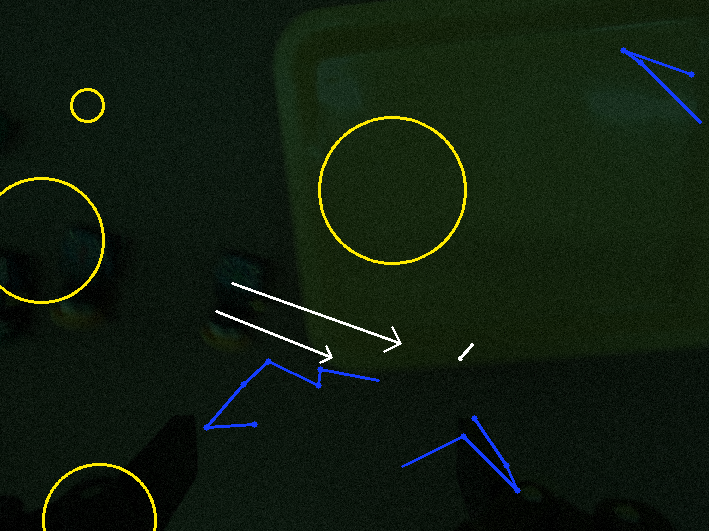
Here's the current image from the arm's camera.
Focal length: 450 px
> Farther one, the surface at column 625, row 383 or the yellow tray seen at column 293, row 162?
the surface at column 625, row 383
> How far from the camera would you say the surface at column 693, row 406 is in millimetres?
around 376 mm
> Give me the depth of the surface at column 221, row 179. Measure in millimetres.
around 356 mm
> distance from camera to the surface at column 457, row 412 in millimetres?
around 390 mm
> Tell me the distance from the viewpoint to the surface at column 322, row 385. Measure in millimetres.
around 393 mm
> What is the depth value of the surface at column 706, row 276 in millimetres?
around 342 mm
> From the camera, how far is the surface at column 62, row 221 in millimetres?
around 373 mm
